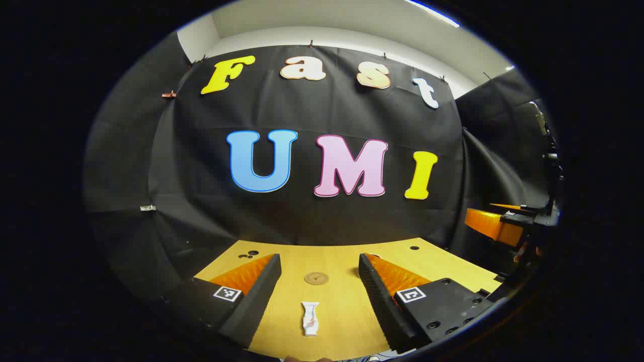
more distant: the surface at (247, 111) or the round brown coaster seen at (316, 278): The surface at (247, 111)
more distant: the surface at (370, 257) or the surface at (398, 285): The surface at (370, 257)
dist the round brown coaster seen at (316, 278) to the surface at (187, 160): 0.90 meters
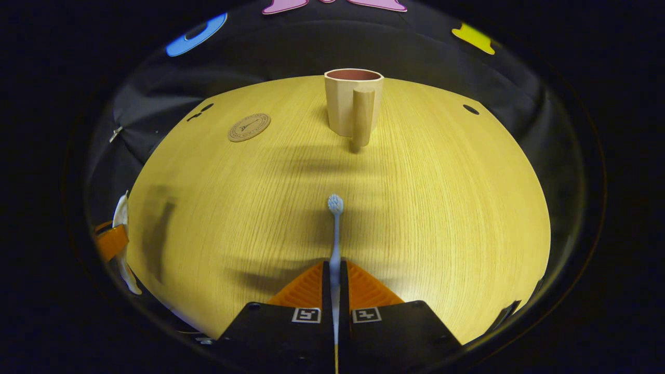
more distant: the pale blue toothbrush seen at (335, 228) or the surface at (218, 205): The surface at (218, 205)
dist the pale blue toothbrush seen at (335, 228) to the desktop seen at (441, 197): 0.13 meters
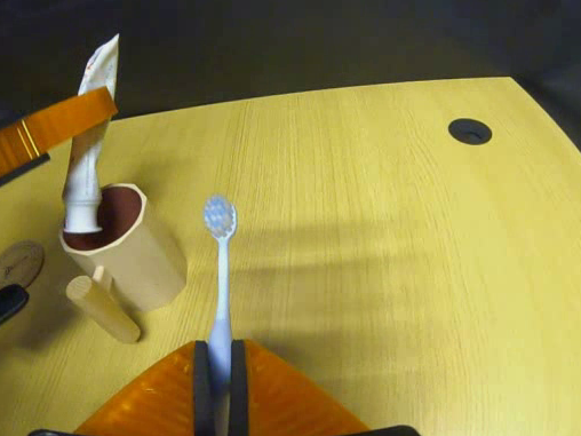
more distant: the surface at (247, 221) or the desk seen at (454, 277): The surface at (247, 221)
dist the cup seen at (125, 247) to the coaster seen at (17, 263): 0.24 meters
